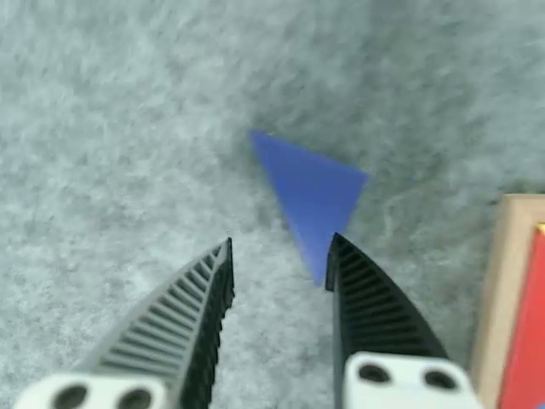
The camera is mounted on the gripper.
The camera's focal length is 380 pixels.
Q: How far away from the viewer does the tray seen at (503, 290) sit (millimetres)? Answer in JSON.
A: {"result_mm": 148}
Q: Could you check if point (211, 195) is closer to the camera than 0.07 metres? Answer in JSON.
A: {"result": false}
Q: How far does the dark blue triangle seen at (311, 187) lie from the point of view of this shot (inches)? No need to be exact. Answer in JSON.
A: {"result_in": 5}
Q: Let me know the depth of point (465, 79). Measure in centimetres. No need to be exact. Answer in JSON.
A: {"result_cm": 14}
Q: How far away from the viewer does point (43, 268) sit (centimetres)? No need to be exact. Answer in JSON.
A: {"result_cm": 15}
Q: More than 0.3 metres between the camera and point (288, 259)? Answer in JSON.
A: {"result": false}
